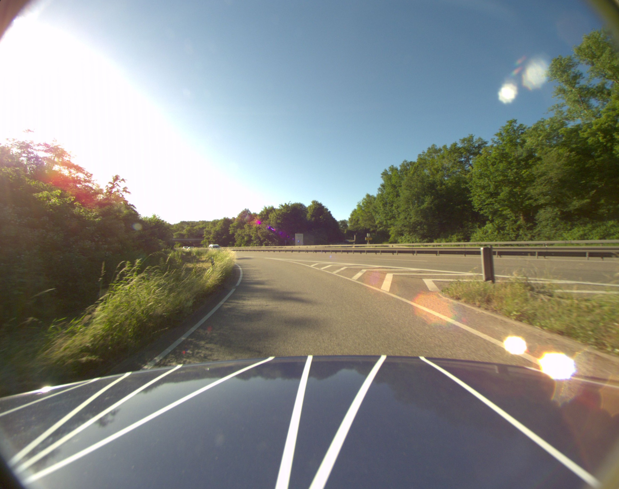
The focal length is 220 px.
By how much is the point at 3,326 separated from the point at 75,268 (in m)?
2.53

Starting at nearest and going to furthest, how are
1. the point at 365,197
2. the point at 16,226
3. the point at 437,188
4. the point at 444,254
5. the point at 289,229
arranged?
the point at 16,226 → the point at 444,254 → the point at 437,188 → the point at 289,229 → the point at 365,197

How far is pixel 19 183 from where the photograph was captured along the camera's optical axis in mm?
9028

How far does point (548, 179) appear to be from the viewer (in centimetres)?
2803

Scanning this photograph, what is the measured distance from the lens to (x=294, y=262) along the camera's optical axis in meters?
17.6

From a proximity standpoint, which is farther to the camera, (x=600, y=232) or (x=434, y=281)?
(x=600, y=232)

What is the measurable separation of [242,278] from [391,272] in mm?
7574

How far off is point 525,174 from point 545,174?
10.2 meters

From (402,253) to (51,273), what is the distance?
23.1 m

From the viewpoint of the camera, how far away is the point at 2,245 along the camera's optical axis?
217 inches

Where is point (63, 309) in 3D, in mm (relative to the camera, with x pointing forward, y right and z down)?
(5636, -6414, 1612)

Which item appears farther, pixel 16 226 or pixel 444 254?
pixel 444 254

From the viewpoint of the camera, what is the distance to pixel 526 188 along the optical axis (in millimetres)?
27508

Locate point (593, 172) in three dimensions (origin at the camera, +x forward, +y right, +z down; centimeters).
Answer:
(2708, 3527, -925)

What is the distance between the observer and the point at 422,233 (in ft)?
140

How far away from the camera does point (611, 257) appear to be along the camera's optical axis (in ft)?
39.3

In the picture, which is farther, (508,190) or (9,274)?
(508,190)

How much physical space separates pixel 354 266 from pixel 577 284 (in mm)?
8832

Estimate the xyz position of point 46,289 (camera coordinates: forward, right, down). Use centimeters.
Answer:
(512, -623, 100)

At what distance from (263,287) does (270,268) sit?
6.45m

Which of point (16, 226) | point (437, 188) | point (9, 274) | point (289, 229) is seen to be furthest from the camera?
point (289, 229)

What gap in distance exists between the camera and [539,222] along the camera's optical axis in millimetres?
27322

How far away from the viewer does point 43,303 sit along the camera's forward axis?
5040 millimetres
